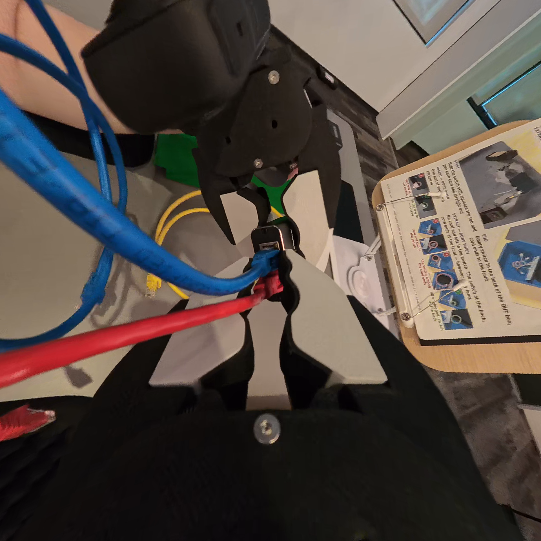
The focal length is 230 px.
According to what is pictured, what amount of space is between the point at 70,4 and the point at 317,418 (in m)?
0.62

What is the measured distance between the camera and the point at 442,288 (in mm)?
333

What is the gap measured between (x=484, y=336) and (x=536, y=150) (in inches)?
10.32

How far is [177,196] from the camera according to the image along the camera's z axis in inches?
13.99

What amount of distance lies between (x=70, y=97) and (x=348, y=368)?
36.4 cm

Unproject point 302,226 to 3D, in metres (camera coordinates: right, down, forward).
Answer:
(0.023, -0.031, 0.160)

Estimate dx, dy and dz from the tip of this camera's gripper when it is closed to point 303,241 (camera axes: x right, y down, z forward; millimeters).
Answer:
(26, -14, 20)

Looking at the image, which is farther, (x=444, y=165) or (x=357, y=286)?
(x=357, y=286)

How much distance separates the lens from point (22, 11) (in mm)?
205

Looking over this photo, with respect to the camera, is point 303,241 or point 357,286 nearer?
point 303,241

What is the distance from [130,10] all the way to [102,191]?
0.451ft

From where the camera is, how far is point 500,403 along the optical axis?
2.42m

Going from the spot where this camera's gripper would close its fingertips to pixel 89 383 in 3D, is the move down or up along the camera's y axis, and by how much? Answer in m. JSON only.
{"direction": "down", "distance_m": 0.125}

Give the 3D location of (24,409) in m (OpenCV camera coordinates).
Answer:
(-0.216, 0.122, 0.199)

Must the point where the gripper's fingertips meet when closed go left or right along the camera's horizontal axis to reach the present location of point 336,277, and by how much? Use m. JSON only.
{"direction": "right", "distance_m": 0.144}

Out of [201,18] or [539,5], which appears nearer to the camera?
[201,18]

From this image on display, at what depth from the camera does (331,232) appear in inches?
6.28

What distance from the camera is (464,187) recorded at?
0.35 meters

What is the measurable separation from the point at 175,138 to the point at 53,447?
33.5 centimetres

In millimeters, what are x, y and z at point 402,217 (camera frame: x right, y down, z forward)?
(225, -89, 386)

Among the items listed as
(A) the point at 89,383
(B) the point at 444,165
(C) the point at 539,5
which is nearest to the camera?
(A) the point at 89,383

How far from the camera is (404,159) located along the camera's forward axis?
10.626ft

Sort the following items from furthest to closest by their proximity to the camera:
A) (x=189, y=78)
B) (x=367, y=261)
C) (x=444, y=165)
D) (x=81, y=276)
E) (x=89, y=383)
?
(x=367, y=261), (x=444, y=165), (x=81, y=276), (x=89, y=383), (x=189, y=78)

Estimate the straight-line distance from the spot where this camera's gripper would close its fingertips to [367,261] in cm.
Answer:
48.9

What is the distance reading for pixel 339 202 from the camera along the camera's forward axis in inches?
23.44

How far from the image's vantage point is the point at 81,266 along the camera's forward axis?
26.4cm
